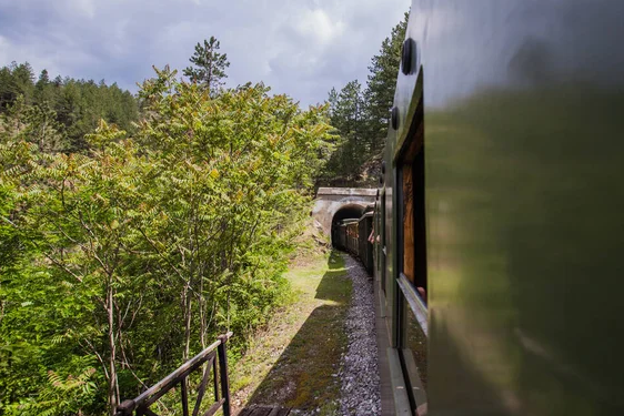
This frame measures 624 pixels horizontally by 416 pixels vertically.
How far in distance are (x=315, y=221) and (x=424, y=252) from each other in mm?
19545

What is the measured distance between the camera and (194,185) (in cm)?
471

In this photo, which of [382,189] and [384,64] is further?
[384,64]

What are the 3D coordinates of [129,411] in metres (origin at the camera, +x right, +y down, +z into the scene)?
(-1.52, 1.69, 2.79)

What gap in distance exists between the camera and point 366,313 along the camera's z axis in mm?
8095

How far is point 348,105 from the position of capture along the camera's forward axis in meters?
42.6

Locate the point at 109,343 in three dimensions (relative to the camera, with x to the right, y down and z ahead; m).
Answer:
(-3.25, 2.17, 5.35)

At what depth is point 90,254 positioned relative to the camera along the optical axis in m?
4.93

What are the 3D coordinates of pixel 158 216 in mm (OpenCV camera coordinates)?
(-2310, 131, 4998)

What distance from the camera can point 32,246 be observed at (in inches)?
187

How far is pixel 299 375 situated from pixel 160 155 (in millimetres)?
4834

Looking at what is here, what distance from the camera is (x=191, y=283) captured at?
5506 mm

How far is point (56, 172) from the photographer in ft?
13.1

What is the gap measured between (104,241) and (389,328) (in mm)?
4055

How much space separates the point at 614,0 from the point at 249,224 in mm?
6139

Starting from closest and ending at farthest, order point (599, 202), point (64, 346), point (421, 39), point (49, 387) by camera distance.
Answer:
point (599, 202) < point (421, 39) < point (49, 387) < point (64, 346)

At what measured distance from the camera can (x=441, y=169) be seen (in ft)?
3.20

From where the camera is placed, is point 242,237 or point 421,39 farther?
point 242,237

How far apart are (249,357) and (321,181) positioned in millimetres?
36351

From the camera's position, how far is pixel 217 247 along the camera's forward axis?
227 inches

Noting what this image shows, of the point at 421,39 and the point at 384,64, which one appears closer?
the point at 421,39

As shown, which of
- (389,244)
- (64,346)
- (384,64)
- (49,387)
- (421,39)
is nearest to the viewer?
(421,39)

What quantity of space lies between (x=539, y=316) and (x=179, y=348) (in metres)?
7.48
